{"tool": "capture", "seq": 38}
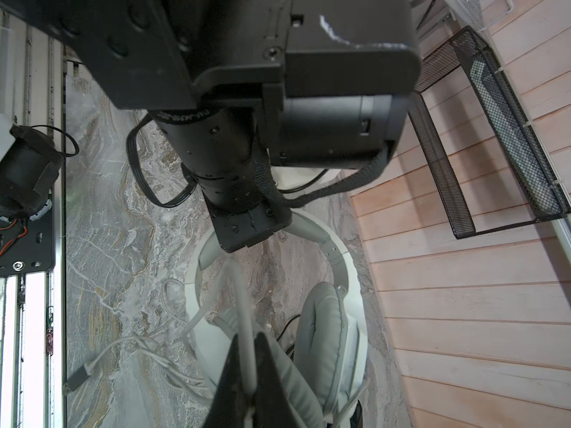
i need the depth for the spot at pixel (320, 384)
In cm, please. The estimated depth of the spot at pixel (320, 384) from the camera is 19.8 centimetres.
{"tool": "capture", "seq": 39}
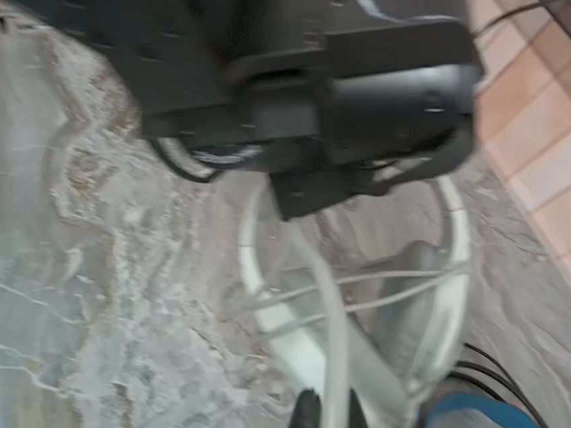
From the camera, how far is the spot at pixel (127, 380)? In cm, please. The camera sees the spot at pixel (127, 380) at a depth of 43.2 centimetres.
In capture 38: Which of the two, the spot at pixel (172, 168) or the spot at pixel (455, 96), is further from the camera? Given the spot at pixel (172, 168) and the spot at pixel (455, 96), the farther one from the lens is the spot at pixel (455, 96).
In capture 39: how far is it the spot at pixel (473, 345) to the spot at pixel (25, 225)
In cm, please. Measured in 3D, the distance from the spot at pixel (473, 345) to the spot at pixel (25, 225) is 50.7 centimetres.
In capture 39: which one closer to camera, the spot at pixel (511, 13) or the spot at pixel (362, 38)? Between the spot at pixel (511, 13) and the spot at pixel (362, 38), the one that comes first in depth is the spot at pixel (362, 38).
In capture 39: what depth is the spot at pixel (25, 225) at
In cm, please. The spot at pixel (25, 225) appears at a camera distance of 46.2 centimetres.
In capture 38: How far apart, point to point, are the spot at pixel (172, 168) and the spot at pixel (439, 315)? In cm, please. The distance of the spot at pixel (172, 168) from the spot at pixel (439, 315) is about 71.3 centimetres.
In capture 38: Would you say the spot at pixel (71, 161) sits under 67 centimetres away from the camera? Yes.
